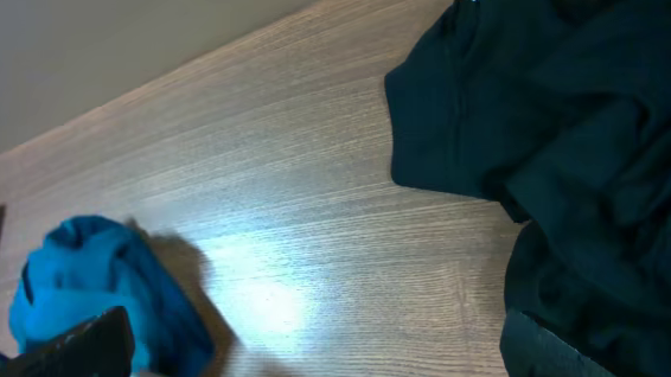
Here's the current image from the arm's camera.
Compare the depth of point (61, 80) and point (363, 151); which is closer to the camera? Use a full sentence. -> Looking at point (61, 80) and point (363, 151), what sits nearer the lens is point (363, 151).
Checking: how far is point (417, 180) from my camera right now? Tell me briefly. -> Looking through the camera, point (417, 180) is about 29.9 centimeters away.
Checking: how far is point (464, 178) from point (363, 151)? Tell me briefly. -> Point (464, 178) and point (363, 151) are 10.2 centimeters apart.
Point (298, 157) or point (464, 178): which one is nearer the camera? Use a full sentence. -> Of point (464, 178) and point (298, 157), the one nearer the lens is point (464, 178).
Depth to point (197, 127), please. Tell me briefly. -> The image puts point (197, 127) at a depth of 44.4 centimeters.
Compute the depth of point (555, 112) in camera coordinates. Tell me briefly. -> The camera's distance to point (555, 112) comes out to 23.2 centimeters.
